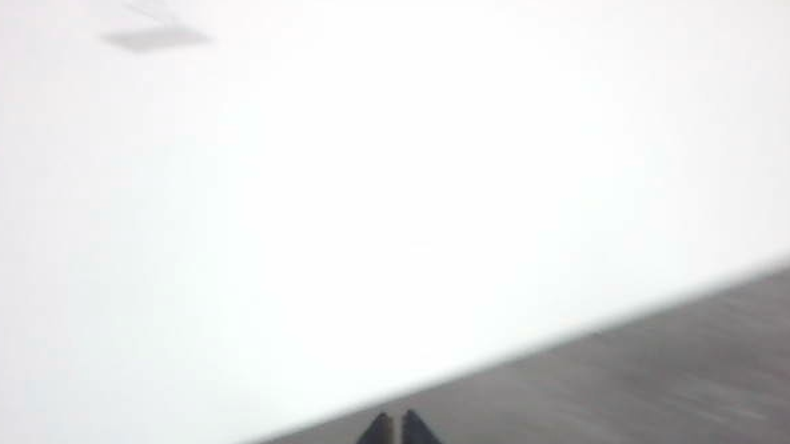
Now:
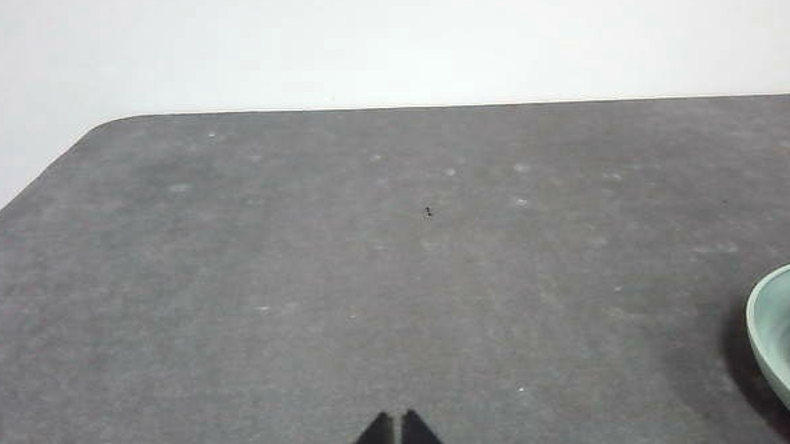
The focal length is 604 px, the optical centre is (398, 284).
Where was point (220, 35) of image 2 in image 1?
[56, 438]
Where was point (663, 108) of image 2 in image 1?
[471, 386]
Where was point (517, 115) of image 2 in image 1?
[353, 427]
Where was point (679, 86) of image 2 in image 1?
[478, 360]
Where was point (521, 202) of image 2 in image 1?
out of view
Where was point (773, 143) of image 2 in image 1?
[560, 412]
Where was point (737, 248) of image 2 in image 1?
out of view
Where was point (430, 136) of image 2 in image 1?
out of view
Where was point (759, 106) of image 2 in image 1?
[543, 363]
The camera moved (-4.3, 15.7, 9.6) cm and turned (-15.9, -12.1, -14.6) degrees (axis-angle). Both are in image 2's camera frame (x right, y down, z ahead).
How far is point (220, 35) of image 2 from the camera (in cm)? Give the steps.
Match in image 1: (56, 438)
Lens distortion: small
With the camera's turn undone = (56, 438) rotated by (15.9, 12.1, 14.6) degrees = (207, 196)
Parallax in y = 196 - 35 = 161 px
Pixels from centre = 196 - 284 = -88 px
Depth = (focal length × move down - pixels from centre × move ahead) / parallax = (604 × 15.7 - (-88) × 9.6) / 161 = (9482.8 - (-844.8)) / 161 = 10327.6 / 161 = 64.1 cm
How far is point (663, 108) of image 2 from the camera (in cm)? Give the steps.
Match in image 1: (471, 386)
Lens distortion: small
With the camera's turn undone = (471, 386) rotated by (15.9, 12.1, 14.6) degrees = (595, 252)
Parallax in y = 252 - 108 = 144 px
Pixels from centre = 252 - 284 = -32 px
Depth = (focal length × move down - pixels from centre × move ahead) / parallax = (604 × 15.7 - (-32) × 9.6) / 144 = (9482.8 - (-307.2)) / 144 = 9790 / 144 = 68.0 cm
